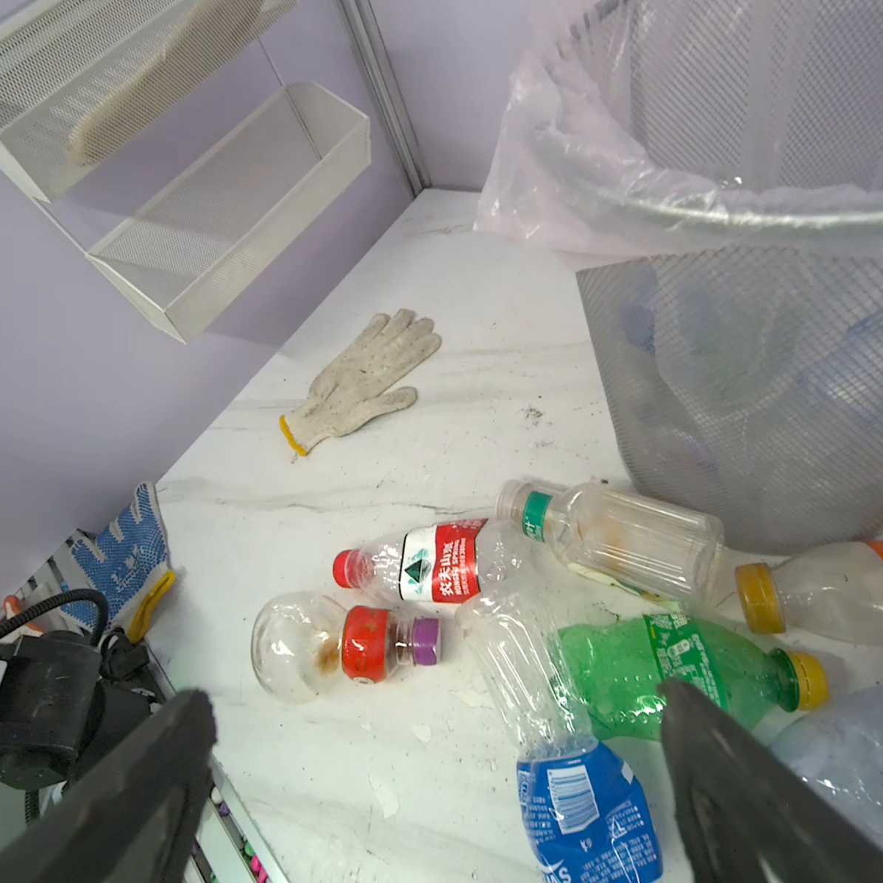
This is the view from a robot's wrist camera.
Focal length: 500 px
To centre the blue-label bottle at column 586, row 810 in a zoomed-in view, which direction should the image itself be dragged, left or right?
left
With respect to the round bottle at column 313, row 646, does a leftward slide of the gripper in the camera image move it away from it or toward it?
toward it
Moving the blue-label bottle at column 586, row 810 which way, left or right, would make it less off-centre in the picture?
left
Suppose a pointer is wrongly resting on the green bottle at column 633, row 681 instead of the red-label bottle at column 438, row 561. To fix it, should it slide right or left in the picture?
left
